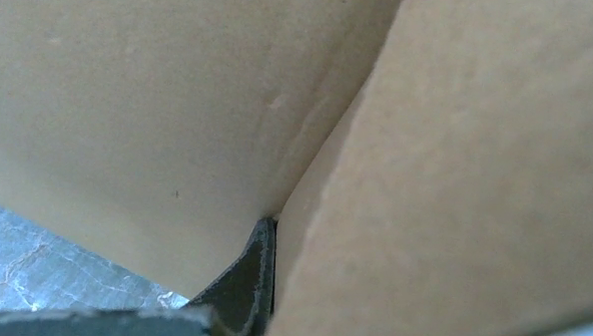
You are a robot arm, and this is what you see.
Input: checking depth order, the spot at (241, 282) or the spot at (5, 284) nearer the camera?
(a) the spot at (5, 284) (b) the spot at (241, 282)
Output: b
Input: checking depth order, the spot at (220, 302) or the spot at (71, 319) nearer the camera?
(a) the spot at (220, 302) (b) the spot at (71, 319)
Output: b
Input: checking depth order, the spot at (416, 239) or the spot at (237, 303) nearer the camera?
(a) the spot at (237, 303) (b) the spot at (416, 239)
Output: b
